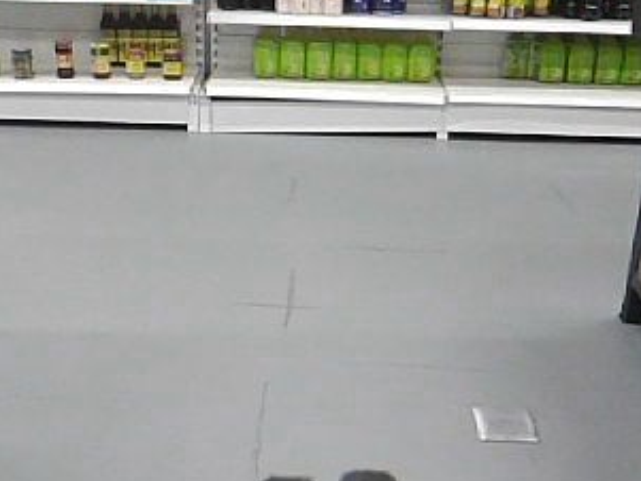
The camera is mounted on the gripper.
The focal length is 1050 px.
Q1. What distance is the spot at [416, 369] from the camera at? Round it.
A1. 7 feet

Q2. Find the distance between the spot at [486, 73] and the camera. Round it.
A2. 14 feet

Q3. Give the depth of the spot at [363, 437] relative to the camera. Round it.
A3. 6 feet

